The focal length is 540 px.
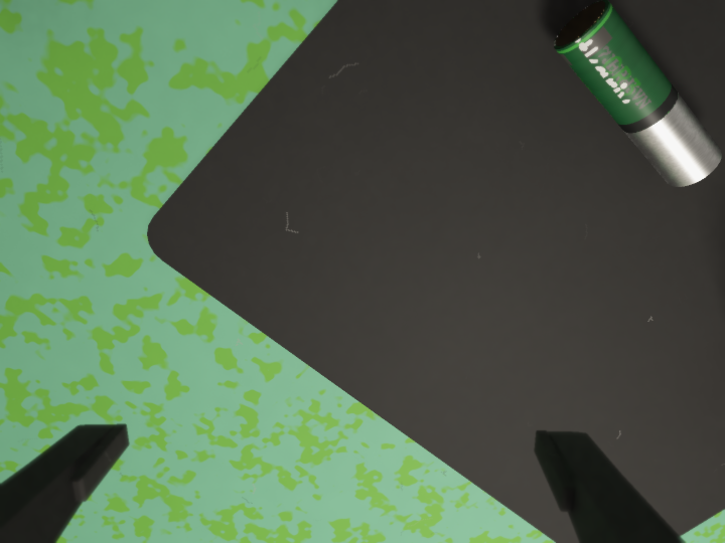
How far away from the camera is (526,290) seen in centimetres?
21.2

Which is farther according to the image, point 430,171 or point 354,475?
point 354,475

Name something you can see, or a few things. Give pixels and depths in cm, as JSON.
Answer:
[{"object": "battery", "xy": [637, 95], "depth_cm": 16.2}]

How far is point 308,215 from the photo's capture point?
19.2 centimetres

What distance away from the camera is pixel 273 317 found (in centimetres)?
20.9

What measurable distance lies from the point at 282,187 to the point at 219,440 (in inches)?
4.68

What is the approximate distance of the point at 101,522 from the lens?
25.3 cm

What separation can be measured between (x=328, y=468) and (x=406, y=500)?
44mm

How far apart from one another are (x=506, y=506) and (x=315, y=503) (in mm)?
94

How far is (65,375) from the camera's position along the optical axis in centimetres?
21.5

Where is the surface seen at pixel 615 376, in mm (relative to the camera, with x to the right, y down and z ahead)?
(109, 45, 234)

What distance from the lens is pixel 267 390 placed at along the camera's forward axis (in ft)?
0.738

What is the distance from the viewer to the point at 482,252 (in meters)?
0.203

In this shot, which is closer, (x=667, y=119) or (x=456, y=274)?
(x=667, y=119)

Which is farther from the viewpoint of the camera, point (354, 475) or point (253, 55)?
point (354, 475)

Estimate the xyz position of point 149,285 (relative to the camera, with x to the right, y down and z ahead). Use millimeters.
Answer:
(-78, 5, 200)

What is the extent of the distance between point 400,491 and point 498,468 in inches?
1.88

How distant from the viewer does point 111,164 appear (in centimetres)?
17.9
